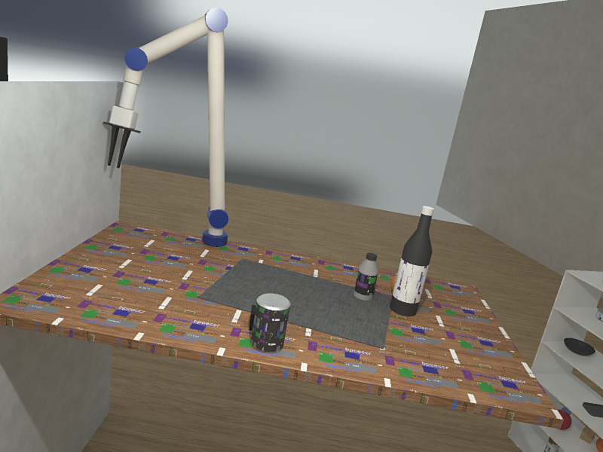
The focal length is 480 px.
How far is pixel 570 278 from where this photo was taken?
6.409ft

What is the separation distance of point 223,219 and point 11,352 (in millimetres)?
683

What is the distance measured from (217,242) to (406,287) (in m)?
0.636

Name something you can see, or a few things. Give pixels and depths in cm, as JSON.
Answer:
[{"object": "can", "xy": [270, 322], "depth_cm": 101.5}, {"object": "bottle", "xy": [413, 268], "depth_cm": 127.7}]

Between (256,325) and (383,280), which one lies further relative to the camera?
(383,280)

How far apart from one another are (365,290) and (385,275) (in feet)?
0.808

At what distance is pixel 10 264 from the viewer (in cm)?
111.2

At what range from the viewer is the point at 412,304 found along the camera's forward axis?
1.309 metres

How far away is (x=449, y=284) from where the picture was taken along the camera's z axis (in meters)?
1.604

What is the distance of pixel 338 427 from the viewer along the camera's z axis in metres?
2.050

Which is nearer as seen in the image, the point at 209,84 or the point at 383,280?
the point at 209,84

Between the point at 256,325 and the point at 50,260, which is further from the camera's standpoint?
the point at 50,260

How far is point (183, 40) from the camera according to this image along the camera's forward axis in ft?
4.541

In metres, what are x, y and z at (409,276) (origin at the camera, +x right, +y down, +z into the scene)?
(0.289, 0.134, 1.285)

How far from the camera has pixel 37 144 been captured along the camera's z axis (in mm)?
1133

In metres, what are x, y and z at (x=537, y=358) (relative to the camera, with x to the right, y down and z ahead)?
(1.013, 0.570, 2.060)

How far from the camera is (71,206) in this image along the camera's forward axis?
1344mm

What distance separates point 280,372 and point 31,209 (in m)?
0.712
